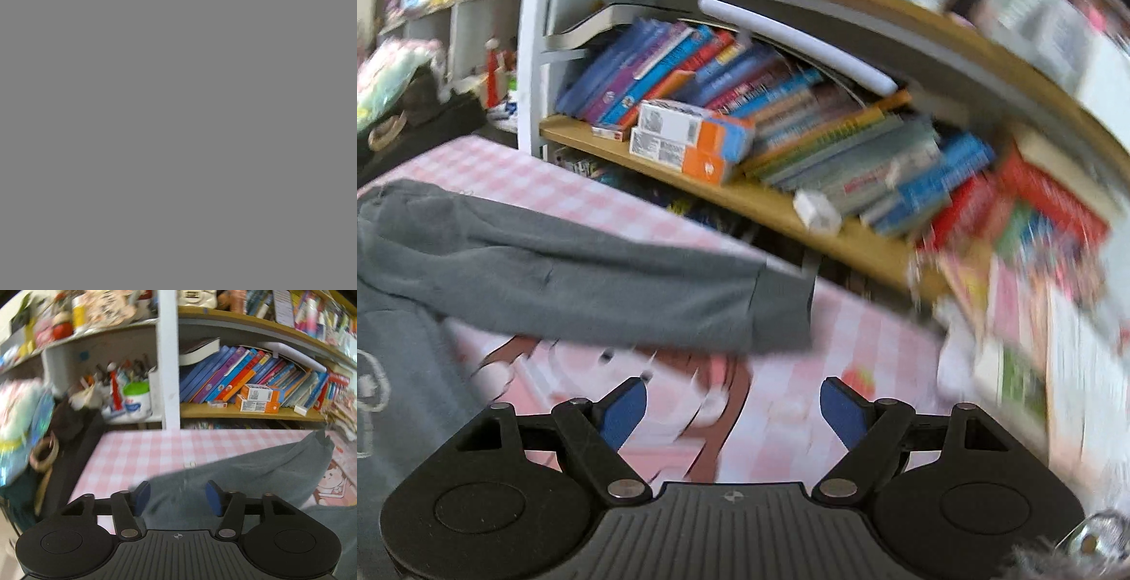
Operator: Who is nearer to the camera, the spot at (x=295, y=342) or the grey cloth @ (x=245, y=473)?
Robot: The grey cloth @ (x=245, y=473)
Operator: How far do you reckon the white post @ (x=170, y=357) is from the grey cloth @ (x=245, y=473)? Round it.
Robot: Approx. 30 centimetres
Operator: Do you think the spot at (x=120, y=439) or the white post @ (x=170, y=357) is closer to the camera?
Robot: The white post @ (x=170, y=357)
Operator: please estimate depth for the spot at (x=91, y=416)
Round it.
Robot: Approx. 42 centimetres
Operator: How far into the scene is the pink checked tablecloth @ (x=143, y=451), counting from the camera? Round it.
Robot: Approx. 39 centimetres
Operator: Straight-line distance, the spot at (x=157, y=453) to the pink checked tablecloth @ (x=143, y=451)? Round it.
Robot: Approx. 4 centimetres
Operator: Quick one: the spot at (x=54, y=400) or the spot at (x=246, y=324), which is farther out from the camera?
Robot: The spot at (x=246, y=324)
